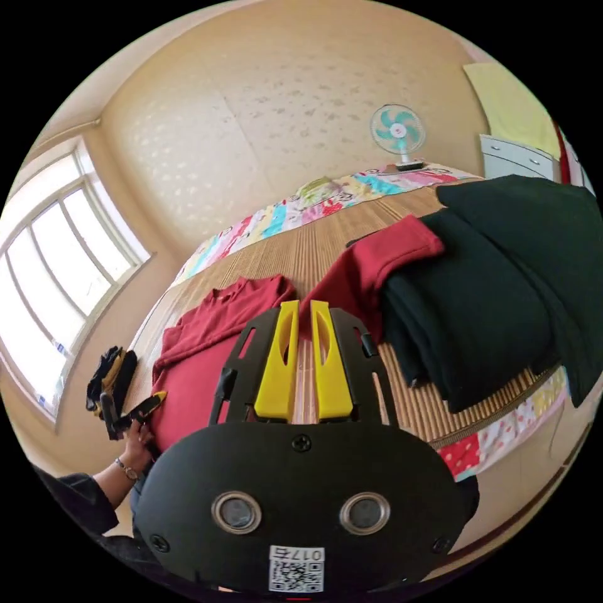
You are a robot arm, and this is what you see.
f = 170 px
depth check: the point at (170, 231) beyond the point at (254, 301)? Yes or no?
yes
Let me know the depth of the point at (163, 205). Report lengths in feet. No need to be exact. Answer in a sentence.
It's about 5 feet away.
Estimate, in the real 3D scene, the distance from the point at (364, 169) to the point at (163, 205). Report lengths in feet. No need to be exact. Tell me briefly.
Just about 8 feet.
Can you tell if the point at (337, 220) is more than 1 foot away from the camera? Yes or no?
yes
How far away does the point at (364, 169) sit from the point where this was shot, in feet? No need to be exact. Tell me briefly.
About 4 feet from the camera.
how far away is the point at (254, 282) from the camera in this shot
Report lengths in feet. No need to be exact. Answer in a sentence.
I'd say 2 feet.
What depth would a depth sensor at the camera report for the point at (208, 168), in feet? No need to be exact. Answer in a sentence.
It's roughly 4 feet from the lens.
